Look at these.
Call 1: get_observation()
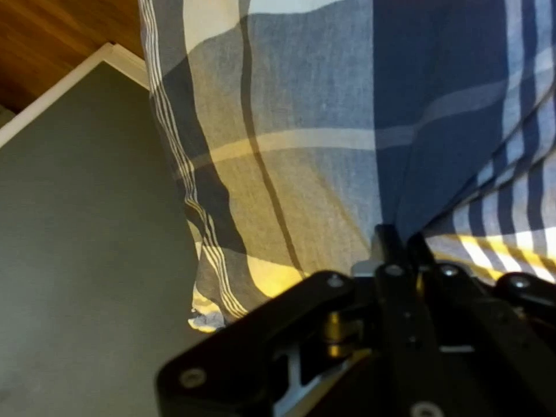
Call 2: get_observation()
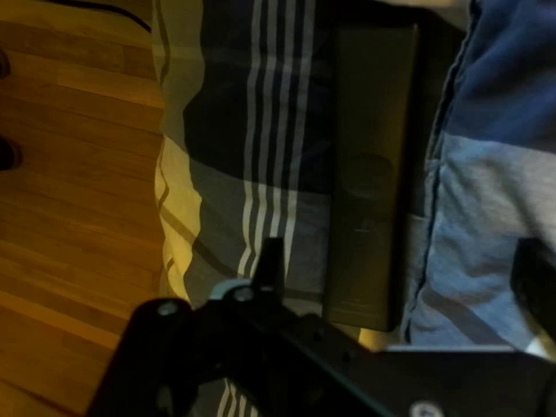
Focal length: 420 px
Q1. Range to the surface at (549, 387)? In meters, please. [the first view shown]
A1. 0.07

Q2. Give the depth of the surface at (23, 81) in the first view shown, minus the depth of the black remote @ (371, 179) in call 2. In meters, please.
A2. 2.17

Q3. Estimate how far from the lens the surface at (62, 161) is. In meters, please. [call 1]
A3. 1.63

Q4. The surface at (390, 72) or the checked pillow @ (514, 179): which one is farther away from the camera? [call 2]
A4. surface at (390, 72)

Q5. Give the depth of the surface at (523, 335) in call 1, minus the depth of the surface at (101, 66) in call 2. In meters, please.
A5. -0.98

